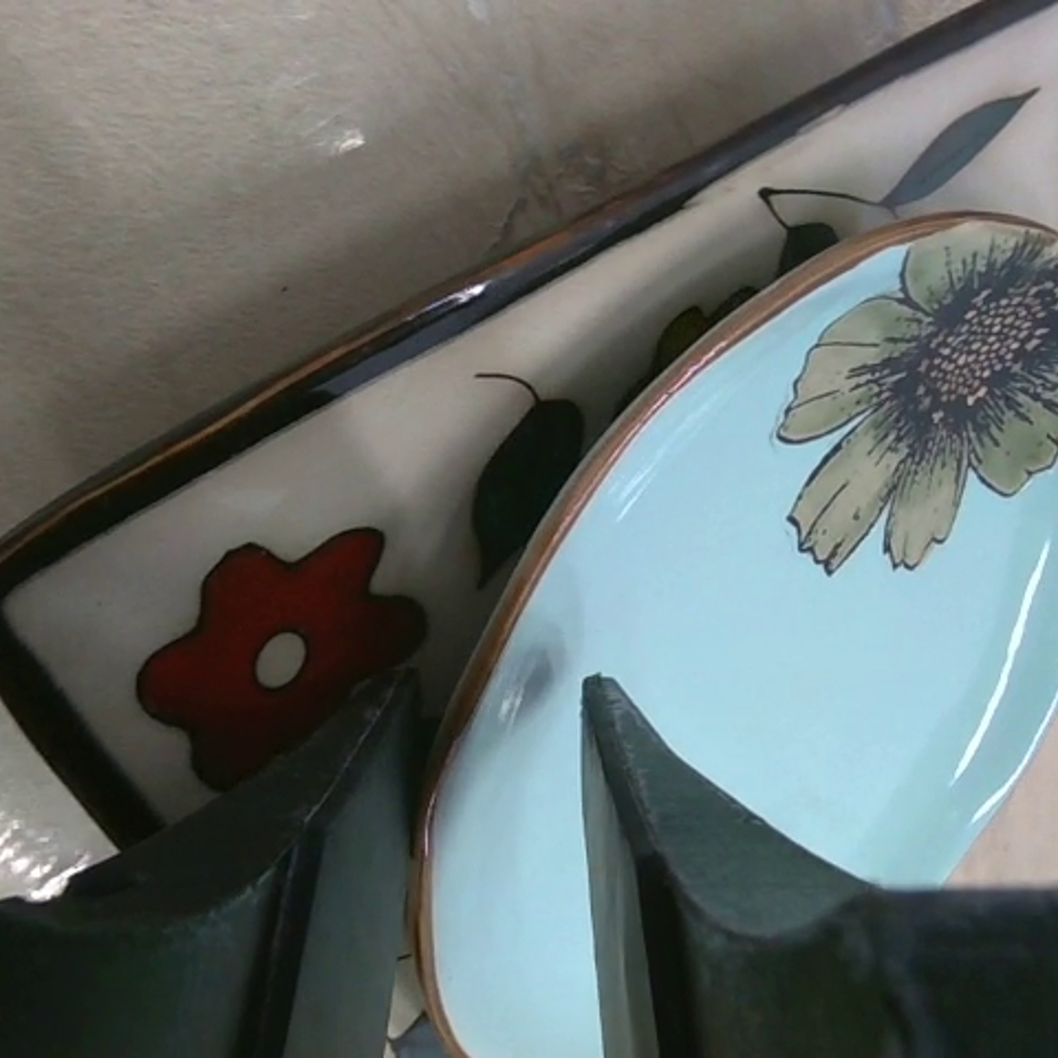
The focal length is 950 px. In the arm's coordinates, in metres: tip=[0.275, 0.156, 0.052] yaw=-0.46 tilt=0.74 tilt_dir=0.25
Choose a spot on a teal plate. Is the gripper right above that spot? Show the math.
Teal plate: pixel (823, 545)
Spot straight below the gripper: (498, 689)
Offset right in the image ≈ 0.079 m
Offset up in the image ≈ 0.006 m
Image right, in the arm's axes = (cos(yaw), sin(yaw)) = (cos(-0.46), sin(-0.46)) = (0.896, -0.444)
Image up, in the arm's axes = (-sin(yaw), cos(yaw)) = (0.444, 0.896)
Move = offset right × image right + offset up × image up = 0.079 × (0.896, -0.444) + 0.006 × (0.444, 0.896) = (0.073, -0.030) m
New position = tip + move = (0.275, 0.156) + (0.073, -0.030) = (0.348, 0.126) m
Distance to move = √(0.073² + (-0.030)²) = 0.079 m
Lined up (within 0.02 m)? 0.079 ≥ 0.02, so no
